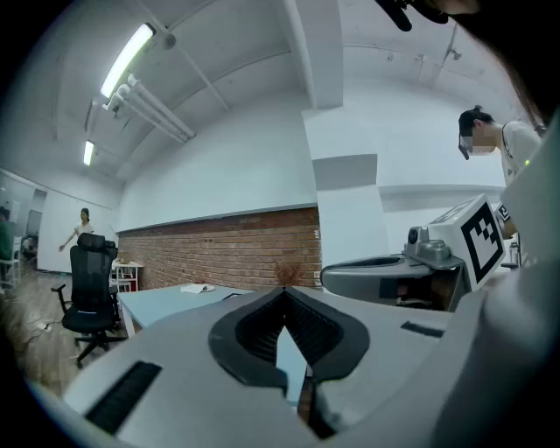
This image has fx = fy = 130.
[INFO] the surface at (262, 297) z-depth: 9.3 centimeters
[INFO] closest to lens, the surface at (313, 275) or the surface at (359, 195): The surface at (359, 195)
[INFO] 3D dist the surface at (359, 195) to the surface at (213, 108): 232.9 centimeters
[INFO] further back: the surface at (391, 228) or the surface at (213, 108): The surface at (213, 108)
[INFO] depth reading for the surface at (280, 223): 109.8 centimeters
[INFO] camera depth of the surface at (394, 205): 84.5 centimeters
